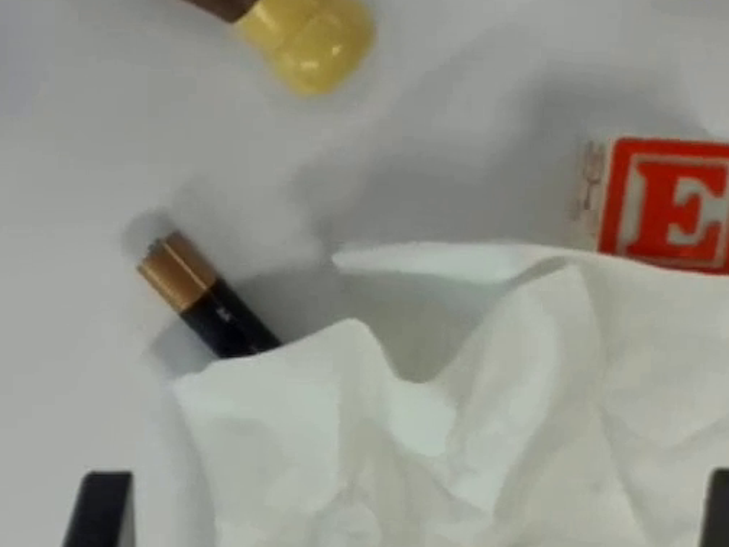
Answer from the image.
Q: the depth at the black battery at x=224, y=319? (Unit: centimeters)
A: Approximately 25.6 centimeters.
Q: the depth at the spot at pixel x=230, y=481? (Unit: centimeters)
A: Approximately 27.1 centimeters.
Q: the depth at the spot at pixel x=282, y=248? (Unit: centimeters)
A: Approximately 26.1 centimeters.
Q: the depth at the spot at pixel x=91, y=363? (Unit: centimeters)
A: Approximately 26.6 centimeters.
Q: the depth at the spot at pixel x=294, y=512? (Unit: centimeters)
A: Approximately 26.5 centimeters.
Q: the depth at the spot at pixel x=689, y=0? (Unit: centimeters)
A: Approximately 25.2 centimeters.
